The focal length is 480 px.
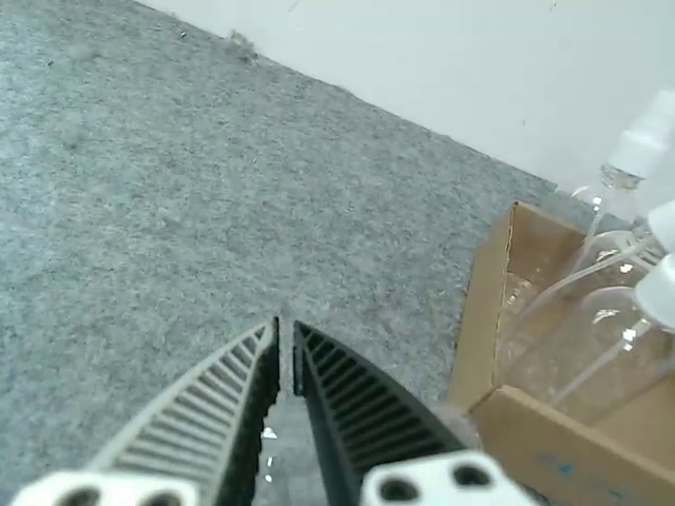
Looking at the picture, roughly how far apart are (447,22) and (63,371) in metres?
0.46

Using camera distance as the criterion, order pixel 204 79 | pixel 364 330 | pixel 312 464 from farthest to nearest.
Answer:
pixel 204 79 > pixel 364 330 > pixel 312 464

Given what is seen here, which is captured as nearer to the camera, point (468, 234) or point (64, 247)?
point (64, 247)

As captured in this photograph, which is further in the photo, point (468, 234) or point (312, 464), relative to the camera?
point (468, 234)

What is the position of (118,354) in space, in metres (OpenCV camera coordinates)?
(-0.130, 0.058, 0.287)

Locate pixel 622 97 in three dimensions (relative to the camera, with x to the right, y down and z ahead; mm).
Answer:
(288, -162, 481)

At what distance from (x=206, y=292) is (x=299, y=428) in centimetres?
12.0

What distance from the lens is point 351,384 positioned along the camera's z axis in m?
0.11

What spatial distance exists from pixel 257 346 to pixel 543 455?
0.23m

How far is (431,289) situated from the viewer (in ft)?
1.30

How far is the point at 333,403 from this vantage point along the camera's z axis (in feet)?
0.33

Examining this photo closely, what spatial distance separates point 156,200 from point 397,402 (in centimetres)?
32.0

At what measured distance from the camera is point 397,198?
1.484 ft

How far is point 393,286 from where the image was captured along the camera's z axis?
38.6 cm

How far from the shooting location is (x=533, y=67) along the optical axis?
0.49 m

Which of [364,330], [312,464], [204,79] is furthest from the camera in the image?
[204,79]

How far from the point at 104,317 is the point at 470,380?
23.2 centimetres

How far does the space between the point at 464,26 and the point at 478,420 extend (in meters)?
0.39

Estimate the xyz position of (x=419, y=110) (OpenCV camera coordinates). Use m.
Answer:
(0.093, -0.167, 0.537)

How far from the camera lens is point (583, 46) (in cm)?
46.2

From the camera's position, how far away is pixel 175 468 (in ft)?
0.26

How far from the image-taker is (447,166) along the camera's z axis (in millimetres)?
505
